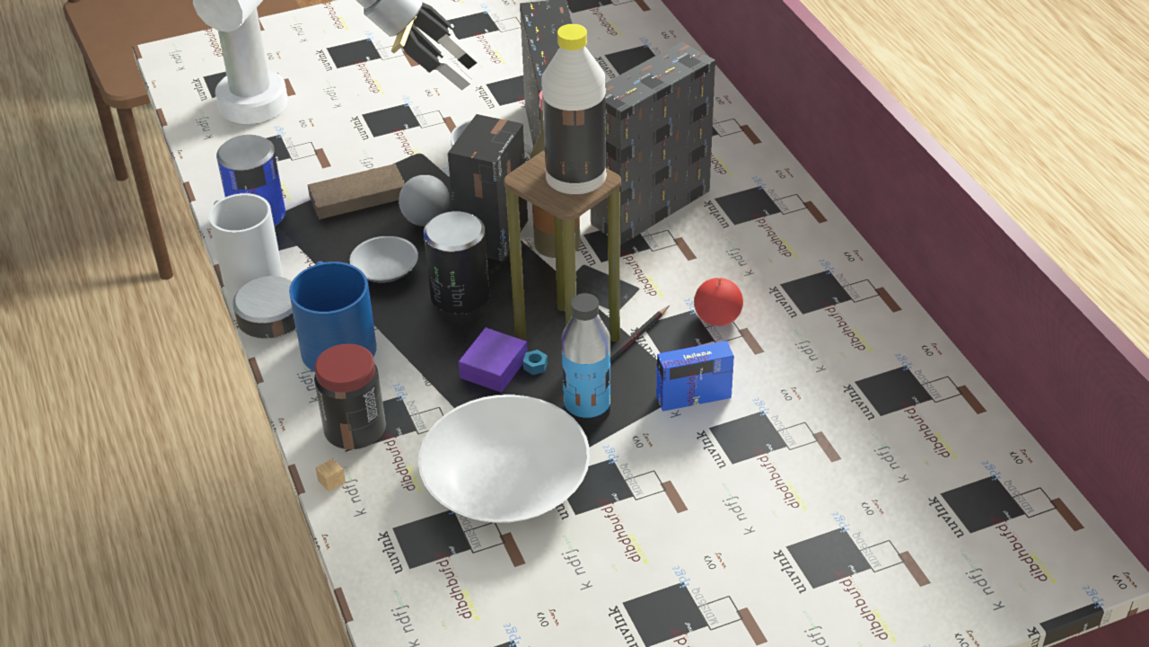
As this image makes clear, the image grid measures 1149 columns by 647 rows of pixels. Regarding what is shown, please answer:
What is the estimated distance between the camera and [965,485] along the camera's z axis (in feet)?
5.79

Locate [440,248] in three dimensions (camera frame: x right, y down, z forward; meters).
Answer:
(-0.160, -0.089, 1.915)

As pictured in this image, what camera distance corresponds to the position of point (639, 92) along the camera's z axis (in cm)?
196.8

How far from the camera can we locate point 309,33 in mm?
2467

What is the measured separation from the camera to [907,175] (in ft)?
6.32

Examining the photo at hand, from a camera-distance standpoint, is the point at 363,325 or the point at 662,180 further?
the point at 662,180

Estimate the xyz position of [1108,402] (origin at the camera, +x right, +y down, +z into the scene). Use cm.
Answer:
(54.9, 8.1, 165.6)

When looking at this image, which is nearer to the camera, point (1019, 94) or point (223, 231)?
point (223, 231)

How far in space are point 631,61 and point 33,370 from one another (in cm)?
147.2

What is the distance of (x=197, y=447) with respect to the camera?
301.1 centimetres

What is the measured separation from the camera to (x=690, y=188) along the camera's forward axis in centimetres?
212.2

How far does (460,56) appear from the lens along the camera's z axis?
216.3cm

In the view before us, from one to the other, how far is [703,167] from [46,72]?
238.4 cm

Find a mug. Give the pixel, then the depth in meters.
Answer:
[328,296], 1.943 meters

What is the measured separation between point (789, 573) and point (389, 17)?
0.89 metres

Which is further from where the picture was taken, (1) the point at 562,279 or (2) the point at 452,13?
(2) the point at 452,13

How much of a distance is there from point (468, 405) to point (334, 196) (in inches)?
17.82

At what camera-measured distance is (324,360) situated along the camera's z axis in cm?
177.7
